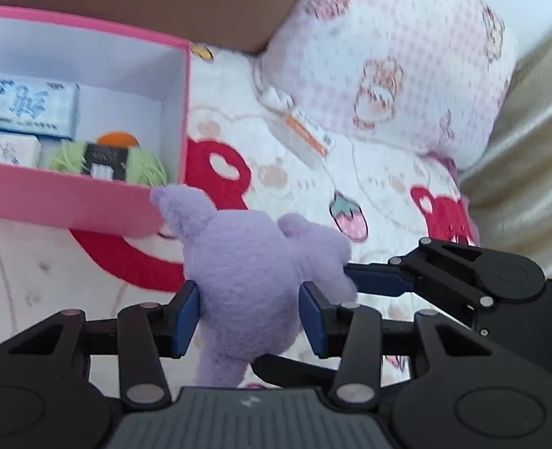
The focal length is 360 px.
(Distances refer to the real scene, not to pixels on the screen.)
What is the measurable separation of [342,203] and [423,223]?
0.567 ft

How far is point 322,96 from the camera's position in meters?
0.490

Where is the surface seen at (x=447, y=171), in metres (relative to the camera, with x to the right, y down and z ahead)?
(0.351, -0.104, 0.663)

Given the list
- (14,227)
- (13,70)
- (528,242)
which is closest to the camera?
(14,227)

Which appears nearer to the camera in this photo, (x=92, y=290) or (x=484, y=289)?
(x=484, y=289)

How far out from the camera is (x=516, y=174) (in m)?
0.817

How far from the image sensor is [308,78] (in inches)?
18.54

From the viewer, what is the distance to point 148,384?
0.057 m

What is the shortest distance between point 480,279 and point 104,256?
0.291 m

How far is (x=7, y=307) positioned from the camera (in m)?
0.220

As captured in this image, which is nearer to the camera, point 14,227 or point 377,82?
point 14,227

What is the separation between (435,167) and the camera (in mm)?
656

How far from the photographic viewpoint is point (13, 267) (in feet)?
0.782

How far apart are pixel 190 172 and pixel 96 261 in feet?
0.481

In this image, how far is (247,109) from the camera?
468mm

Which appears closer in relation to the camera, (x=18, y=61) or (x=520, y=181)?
(x=18, y=61)

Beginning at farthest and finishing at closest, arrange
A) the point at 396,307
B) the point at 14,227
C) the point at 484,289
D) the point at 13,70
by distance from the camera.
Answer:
the point at 396,307 → the point at 13,70 → the point at 14,227 → the point at 484,289

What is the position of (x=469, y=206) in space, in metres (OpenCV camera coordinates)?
(0.568, -0.049, 0.938)

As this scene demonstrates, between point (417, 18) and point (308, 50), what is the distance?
8.14 inches

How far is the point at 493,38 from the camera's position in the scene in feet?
1.796

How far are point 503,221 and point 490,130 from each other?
0.857ft

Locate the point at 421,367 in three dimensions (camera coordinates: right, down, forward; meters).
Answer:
(0.032, 0.031, 0.069)

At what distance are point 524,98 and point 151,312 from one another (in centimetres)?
102.6
